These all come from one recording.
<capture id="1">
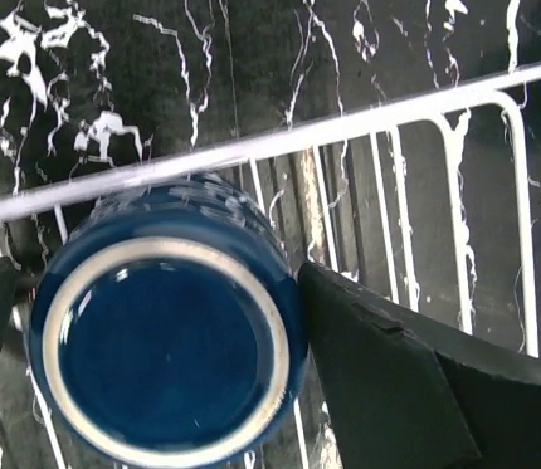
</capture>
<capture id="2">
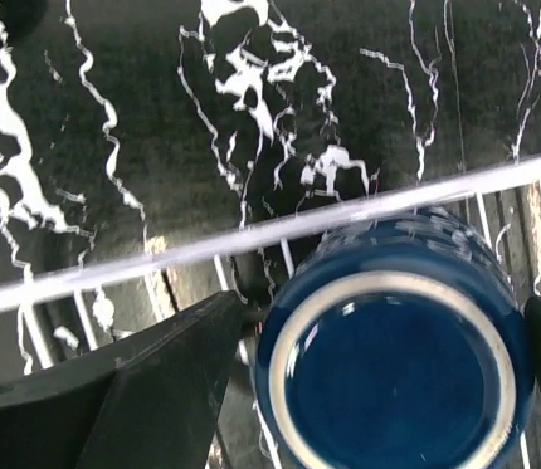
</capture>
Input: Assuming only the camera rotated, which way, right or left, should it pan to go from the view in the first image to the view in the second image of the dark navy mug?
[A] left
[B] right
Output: [A]
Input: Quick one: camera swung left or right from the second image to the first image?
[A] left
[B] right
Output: [B]
